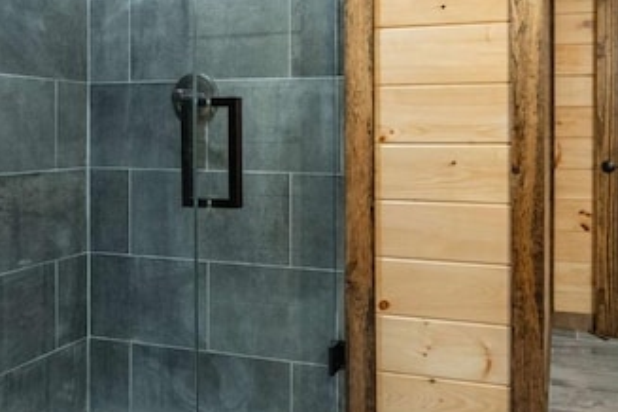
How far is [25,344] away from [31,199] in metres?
0.48

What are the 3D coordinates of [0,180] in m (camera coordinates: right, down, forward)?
(-0.97, -0.09, 2.02)

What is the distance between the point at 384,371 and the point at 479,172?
0.66 meters

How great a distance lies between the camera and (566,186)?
329 centimetres

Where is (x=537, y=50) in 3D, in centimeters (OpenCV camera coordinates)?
(63, -43, 159)

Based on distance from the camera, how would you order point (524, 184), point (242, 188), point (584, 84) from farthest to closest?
point (584, 84) > point (242, 188) > point (524, 184)

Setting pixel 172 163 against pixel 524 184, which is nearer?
pixel 524 184

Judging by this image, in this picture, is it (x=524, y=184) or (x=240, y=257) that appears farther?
(x=240, y=257)

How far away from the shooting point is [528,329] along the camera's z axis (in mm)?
1690

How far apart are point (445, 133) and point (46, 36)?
4.56 feet

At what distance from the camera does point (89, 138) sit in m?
2.28

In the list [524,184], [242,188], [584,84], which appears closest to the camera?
[524,184]

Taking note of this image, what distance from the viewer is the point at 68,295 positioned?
2279mm

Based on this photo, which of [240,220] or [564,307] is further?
[564,307]

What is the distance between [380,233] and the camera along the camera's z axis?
185 centimetres

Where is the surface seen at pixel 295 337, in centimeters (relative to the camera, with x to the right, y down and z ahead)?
(-4, 42, 204)

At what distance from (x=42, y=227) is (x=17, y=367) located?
17.9 inches

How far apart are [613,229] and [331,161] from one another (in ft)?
6.63

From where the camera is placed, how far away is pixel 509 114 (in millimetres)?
1654

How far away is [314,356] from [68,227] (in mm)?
994

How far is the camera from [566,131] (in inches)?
129

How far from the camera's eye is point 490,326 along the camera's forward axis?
174 centimetres

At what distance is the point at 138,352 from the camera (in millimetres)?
2290
